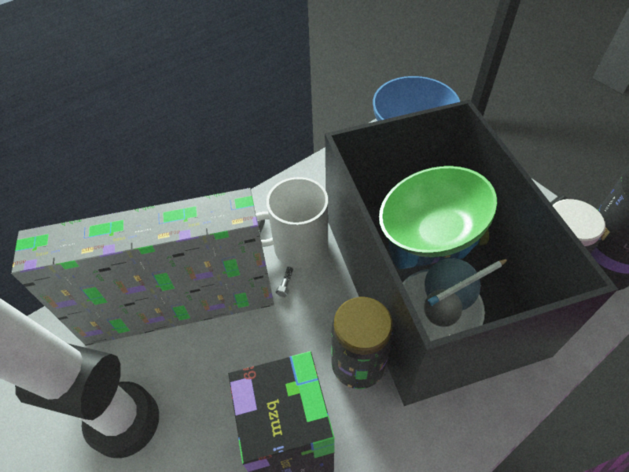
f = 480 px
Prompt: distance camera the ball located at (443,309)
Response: 0.534m

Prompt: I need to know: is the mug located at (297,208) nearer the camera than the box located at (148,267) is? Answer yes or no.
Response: no

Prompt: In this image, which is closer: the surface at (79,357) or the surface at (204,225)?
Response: the surface at (79,357)

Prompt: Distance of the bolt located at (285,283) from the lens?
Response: 0.661m

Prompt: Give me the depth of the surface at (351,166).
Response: 0.658m

